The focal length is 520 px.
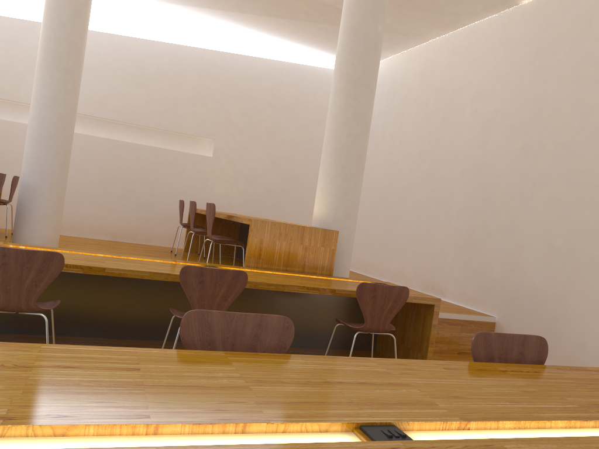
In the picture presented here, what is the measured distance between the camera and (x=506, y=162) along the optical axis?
512 cm

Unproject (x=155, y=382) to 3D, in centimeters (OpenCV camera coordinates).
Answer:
(-34, 37, 122)

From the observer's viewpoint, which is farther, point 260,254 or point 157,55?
point 157,55

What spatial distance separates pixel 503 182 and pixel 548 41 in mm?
1345

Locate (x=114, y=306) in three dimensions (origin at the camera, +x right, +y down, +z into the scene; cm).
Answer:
(-132, 58, 369)

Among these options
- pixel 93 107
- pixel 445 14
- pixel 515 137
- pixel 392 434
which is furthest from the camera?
pixel 93 107

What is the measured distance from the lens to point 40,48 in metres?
5.11

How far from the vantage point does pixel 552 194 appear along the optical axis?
14.9ft

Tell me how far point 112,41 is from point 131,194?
208 cm

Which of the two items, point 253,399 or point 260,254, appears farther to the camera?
point 260,254

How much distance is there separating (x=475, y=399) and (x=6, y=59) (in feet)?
23.4

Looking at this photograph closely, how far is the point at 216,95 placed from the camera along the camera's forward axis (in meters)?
7.55

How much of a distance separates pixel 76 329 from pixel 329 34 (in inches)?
203

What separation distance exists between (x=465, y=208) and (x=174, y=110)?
13.8 ft

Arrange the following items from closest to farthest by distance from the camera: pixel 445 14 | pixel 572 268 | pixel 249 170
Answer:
pixel 572 268 → pixel 445 14 → pixel 249 170

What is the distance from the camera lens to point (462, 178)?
571 centimetres

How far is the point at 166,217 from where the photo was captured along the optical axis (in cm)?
740

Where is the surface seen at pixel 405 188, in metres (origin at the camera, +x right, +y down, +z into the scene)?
(1.38, -0.47, 6.76)

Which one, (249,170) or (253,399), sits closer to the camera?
(253,399)

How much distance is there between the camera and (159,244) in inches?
291

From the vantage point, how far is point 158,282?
149 inches

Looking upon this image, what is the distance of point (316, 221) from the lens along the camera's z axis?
16.1 ft

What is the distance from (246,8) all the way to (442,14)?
243 centimetres
